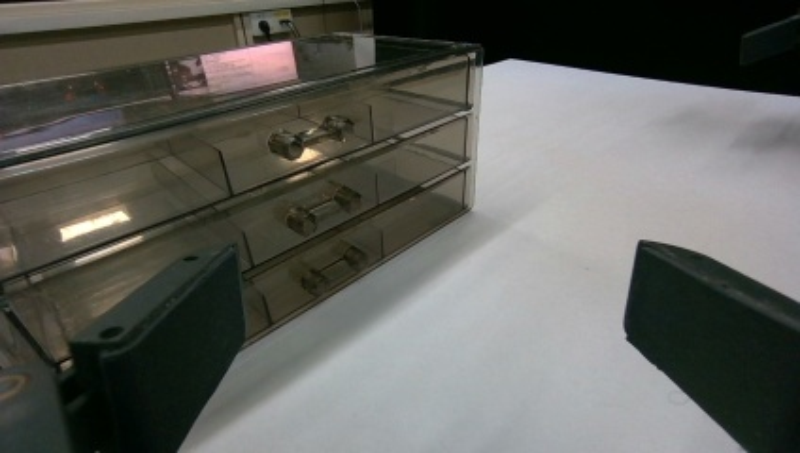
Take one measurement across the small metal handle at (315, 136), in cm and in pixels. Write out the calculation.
Actual size ~ 3.4 cm
Edges: (272, 150), (351, 125)
Apparent size = sqrt((351 - 272)**2 + (150 - 125)**2) = 83 px
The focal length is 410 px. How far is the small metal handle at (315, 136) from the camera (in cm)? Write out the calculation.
Distance = focal length * actual size / apparent size = 410 * 3.4 / 83 = 16.8 cm
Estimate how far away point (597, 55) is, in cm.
75.2
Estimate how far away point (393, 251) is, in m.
0.234
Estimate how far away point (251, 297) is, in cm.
17.6
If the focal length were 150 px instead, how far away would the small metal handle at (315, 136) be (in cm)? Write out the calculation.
Distance = focal length * actual size / apparent size = 150 * 3.4 / 83 = 6.1 cm
